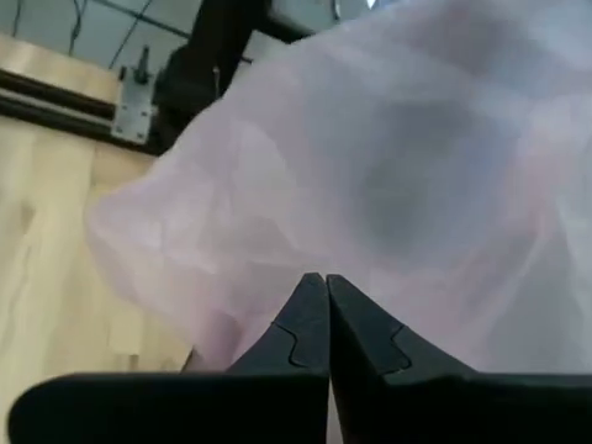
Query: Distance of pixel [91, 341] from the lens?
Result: 428 mm
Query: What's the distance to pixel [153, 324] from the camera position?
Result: 472 mm
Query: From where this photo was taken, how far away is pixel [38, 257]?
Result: 455 mm
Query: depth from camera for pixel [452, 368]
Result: 60 mm
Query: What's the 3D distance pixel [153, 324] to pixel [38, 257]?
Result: 152 mm
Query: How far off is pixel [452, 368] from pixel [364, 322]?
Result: 20 mm
